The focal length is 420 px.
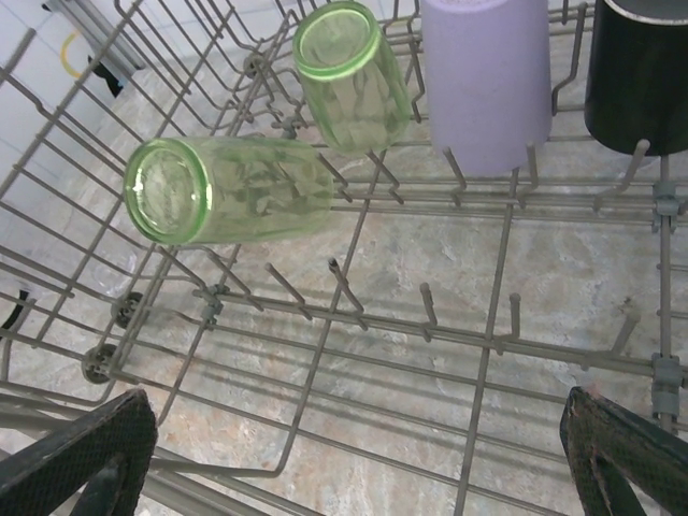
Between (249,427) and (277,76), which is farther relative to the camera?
(277,76)

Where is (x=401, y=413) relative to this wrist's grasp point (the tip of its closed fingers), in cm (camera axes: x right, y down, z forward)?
(3.4, 6.9, 18.7)

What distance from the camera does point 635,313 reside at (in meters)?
0.26

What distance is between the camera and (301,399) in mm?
309

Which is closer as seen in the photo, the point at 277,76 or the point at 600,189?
the point at 600,189

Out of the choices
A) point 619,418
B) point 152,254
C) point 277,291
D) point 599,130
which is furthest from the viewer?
point 152,254

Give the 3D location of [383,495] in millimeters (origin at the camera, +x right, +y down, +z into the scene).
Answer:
(22, 149, 262)

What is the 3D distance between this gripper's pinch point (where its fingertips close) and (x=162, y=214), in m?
0.19

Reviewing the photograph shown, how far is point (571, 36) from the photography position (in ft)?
1.25

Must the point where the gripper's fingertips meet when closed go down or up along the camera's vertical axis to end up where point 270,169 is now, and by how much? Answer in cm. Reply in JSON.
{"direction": "up", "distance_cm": 9.4}

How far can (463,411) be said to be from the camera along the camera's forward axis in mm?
270

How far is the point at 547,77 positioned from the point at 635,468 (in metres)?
0.25

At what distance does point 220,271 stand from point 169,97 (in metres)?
0.36

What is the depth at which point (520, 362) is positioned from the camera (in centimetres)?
27.1

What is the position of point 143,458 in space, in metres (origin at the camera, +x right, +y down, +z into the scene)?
(-0.045, 0.044, 0.091)

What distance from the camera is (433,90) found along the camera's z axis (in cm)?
26.3

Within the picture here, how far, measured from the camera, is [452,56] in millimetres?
227

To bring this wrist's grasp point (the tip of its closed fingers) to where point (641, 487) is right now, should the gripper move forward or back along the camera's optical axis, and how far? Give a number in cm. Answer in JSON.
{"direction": "back", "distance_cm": 2.6}

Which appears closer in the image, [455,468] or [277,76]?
[455,468]

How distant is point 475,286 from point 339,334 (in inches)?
4.31

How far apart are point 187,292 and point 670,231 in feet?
1.26

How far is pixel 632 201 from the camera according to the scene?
0.958ft

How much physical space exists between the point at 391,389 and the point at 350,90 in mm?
211

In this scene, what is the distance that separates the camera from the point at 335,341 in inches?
12.84

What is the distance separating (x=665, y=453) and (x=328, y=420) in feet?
0.84

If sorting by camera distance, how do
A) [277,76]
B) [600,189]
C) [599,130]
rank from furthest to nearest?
[277,76], [600,189], [599,130]

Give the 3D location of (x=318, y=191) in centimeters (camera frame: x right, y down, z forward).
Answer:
(-2.3, -5.2, 33.1)
